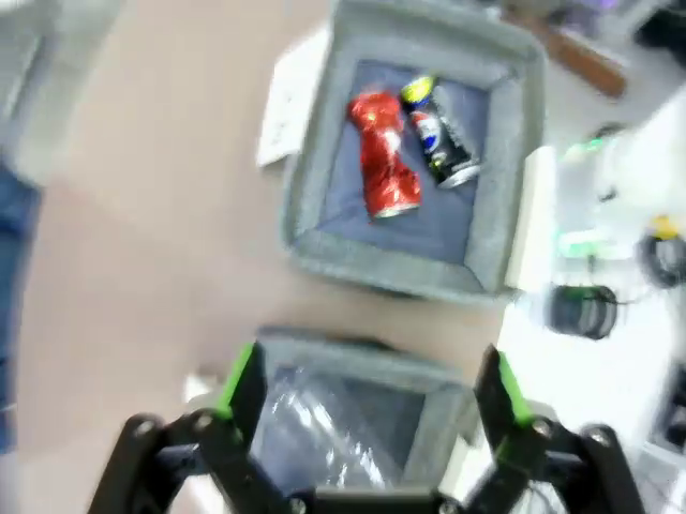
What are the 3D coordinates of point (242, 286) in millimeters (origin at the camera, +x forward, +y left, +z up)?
(403, 106, -25)

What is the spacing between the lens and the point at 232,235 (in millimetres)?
405

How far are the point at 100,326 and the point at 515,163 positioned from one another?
502 millimetres

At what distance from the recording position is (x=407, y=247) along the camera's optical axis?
405 millimetres

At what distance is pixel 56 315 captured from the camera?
38.8 cm

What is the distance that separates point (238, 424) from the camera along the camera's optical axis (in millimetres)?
109

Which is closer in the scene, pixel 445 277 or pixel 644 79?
pixel 445 277

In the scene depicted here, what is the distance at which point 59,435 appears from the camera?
0.377 metres

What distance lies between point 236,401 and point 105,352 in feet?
1.238

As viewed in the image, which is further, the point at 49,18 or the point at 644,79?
the point at 49,18

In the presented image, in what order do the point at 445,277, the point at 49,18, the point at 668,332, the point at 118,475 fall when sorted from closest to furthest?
the point at 118,475
the point at 445,277
the point at 668,332
the point at 49,18

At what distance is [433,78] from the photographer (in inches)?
16.32

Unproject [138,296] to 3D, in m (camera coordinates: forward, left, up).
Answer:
(0.396, 0.230, -0.037)

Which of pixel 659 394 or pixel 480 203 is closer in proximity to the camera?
pixel 480 203

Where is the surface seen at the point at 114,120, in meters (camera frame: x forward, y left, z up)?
(0.406, 0.287, 0.178)

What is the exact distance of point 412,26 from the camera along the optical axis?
1.196 feet

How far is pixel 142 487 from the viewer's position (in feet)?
0.243

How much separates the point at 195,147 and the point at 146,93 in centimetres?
11.0

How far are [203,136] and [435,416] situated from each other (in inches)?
15.89

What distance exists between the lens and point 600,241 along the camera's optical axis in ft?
1.610

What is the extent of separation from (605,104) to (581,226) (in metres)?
0.238

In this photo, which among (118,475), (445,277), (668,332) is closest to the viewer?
(118,475)

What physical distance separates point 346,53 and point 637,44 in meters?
0.627
